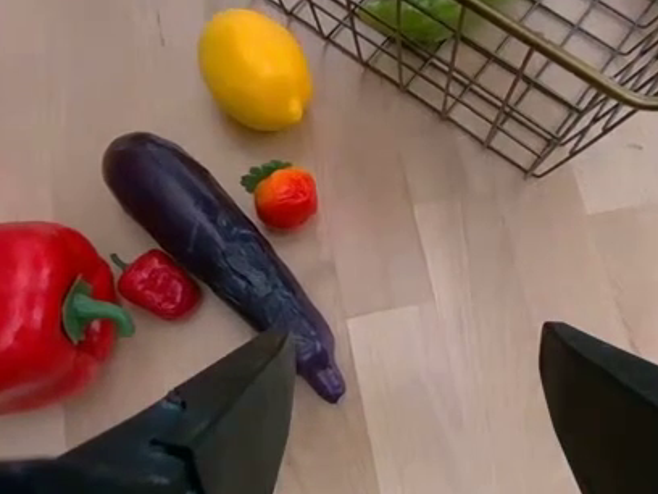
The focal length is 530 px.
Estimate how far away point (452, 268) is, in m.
0.282
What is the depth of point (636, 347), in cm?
27.3
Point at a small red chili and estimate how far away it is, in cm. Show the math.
Position in the image: (157, 284)
Edge pixels: (131, 302), (172, 261)
Span in pixels = √((172 - 131)² + (302 - 261)²) = 58 px
True span ≈ 2.8 cm
Depth = focal length · true span / span in pixels = 530 · 2.8 / 58 = 25.6 cm
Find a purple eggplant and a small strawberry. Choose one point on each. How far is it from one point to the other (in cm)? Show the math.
Purple eggplant: pixel (216, 252), depth ≈ 24.3 cm
Small strawberry: pixel (281, 196), depth ≈ 26.0 cm
Difference in the image plane ≈ 3.9 cm
Depth difference = 26.0 - 24.3 = 1.7 cm
Distance = √(difference in the image plane² + depth difference²) = √(3.9² + 1.7²) = 4.3 cm
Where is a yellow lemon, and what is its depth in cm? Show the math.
Position in the image: (255, 68)
Edge pixels: (255, 10), (255, 129)
Span in pixels = 129 - 10 = 119 px
True span ≈ 6.1 cm
Depth = focal length · true span / span in pixels = 530 · 6.1 / 119 = 27.2 cm
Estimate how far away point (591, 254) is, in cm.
28.7
